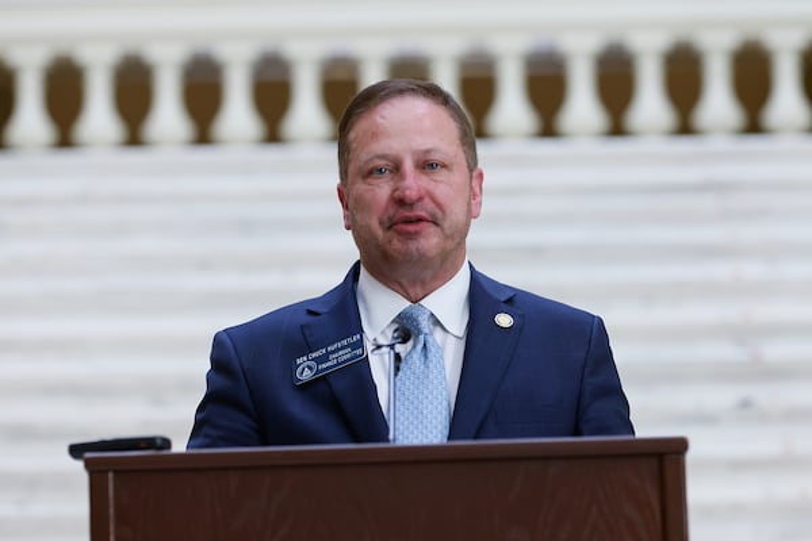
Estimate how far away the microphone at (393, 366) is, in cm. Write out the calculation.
Edge pixels: (406, 328), (390, 442)
True span across the view ~ 18.8 cm
Span in pixels = sqrt((406 - 390)**2 + (442 - 328)**2) = 115 px
Focal length ~ 3870 px
Depth = focal length * true span / span in pixels = 3870 * 18.8 / 115 = 632.7 cm
